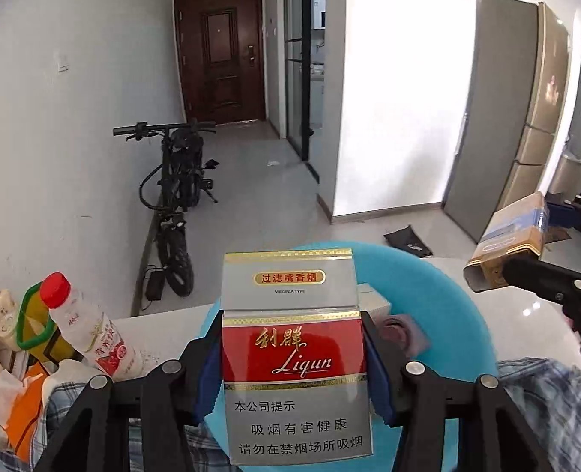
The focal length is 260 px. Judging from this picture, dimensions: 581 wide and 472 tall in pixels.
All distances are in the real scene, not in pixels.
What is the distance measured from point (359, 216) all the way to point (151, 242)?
4.778 ft

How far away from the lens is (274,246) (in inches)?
63.61

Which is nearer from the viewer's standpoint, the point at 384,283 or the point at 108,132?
the point at 384,283

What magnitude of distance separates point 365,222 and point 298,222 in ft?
1.520

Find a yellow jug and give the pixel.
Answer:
[37, 323]

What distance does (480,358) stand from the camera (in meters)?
0.195

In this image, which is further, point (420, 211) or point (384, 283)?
point (420, 211)

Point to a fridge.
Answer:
[508, 130]

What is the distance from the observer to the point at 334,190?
5.359 feet

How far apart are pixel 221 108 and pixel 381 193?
2.901m

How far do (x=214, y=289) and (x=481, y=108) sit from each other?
6.498 ft

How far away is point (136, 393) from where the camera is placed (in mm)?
62

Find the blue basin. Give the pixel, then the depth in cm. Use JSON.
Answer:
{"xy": [444, 301], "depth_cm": 27.4}

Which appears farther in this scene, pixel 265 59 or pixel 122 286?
pixel 265 59

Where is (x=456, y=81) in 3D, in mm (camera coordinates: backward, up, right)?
(-1221, 1009, 1053)

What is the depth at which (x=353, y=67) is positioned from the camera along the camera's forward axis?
111.9 centimetres

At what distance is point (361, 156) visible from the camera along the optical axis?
149.0cm

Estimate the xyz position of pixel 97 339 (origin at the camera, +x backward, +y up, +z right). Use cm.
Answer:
(-22.7, -11.6, -22.5)

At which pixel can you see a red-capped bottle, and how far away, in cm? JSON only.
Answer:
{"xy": [84, 327], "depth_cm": 21.2}

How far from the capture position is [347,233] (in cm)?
169.0

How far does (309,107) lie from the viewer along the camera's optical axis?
2.218m
